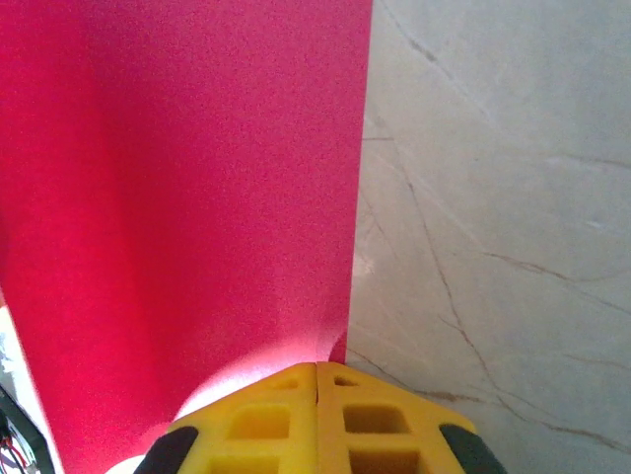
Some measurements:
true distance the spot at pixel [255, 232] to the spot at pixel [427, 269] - 0.04 metres
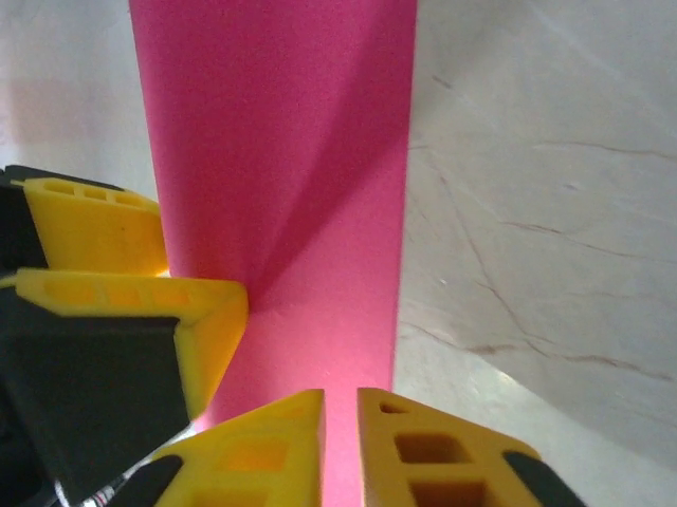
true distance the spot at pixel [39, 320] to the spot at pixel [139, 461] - 0.05 metres
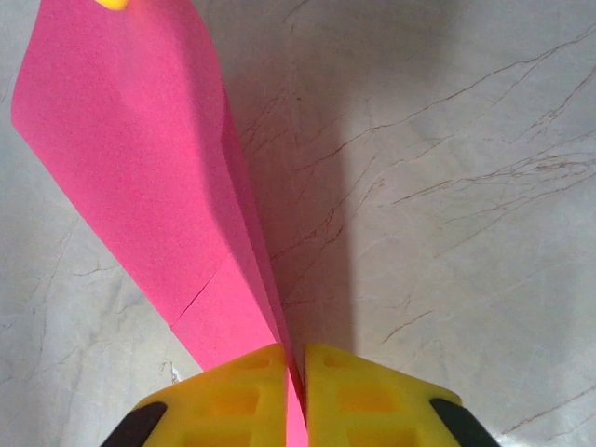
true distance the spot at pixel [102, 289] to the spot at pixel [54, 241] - 0.04 metres
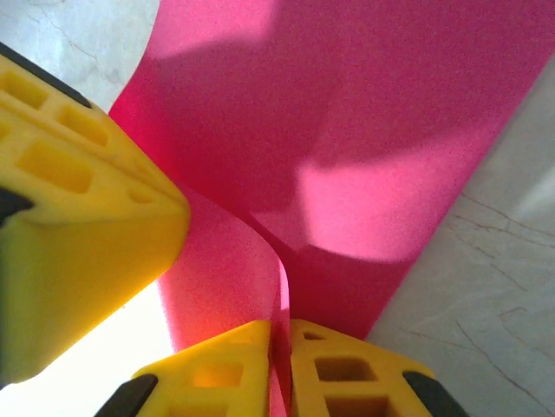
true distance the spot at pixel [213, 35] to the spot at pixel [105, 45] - 0.04 metres
